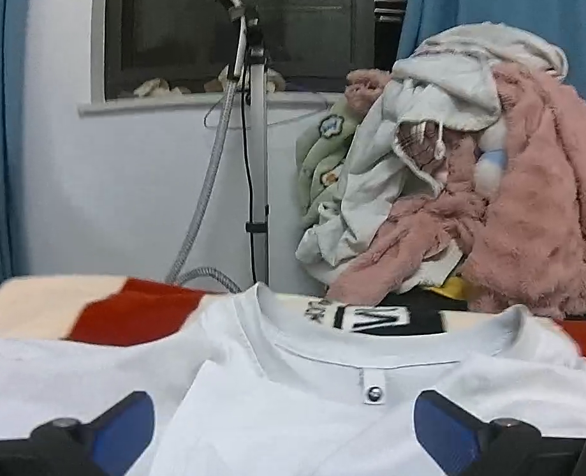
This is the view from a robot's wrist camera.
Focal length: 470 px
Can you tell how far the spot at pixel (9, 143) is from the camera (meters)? about 1.433 meters
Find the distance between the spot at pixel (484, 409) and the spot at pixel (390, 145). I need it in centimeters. about 76.1 centimeters
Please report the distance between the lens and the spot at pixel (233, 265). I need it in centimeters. about 142.7 centimeters
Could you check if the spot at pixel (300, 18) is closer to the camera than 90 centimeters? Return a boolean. false
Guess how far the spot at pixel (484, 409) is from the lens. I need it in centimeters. about 26.2 centimeters
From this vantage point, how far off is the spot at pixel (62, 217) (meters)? about 1.545 meters
